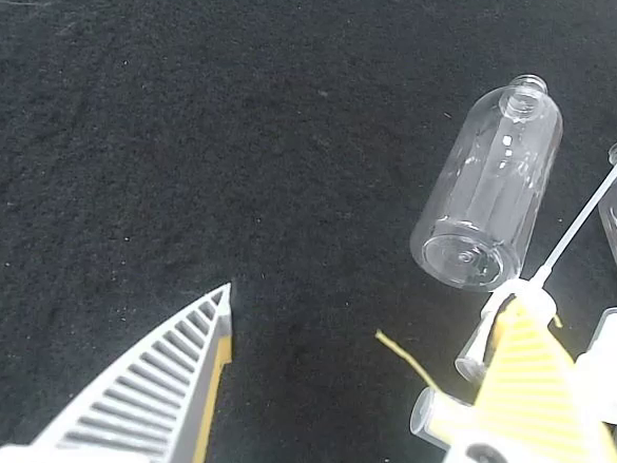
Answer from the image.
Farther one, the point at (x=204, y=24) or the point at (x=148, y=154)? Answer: the point at (x=204, y=24)
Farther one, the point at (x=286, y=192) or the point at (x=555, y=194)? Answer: the point at (x=555, y=194)
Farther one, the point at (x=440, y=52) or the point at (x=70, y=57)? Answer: the point at (x=440, y=52)
